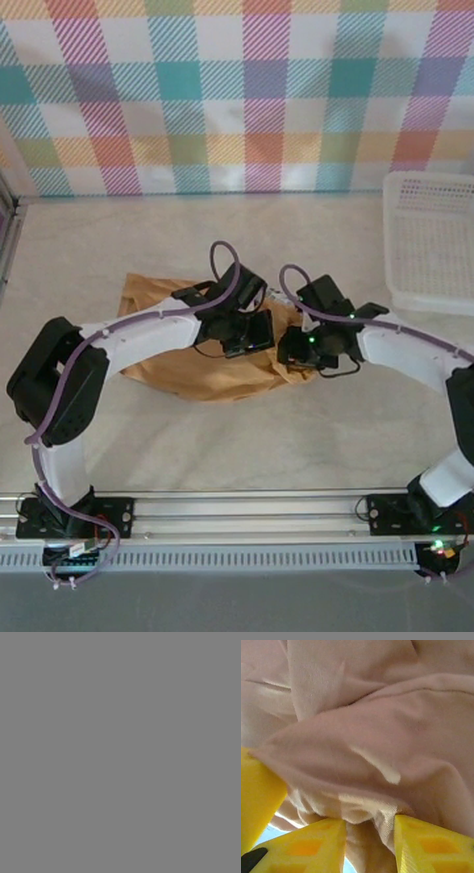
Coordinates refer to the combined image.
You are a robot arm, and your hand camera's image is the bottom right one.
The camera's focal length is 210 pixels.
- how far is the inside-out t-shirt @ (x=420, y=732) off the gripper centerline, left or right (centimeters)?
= right: 2.1
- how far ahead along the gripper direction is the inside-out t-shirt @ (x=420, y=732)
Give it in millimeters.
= 11
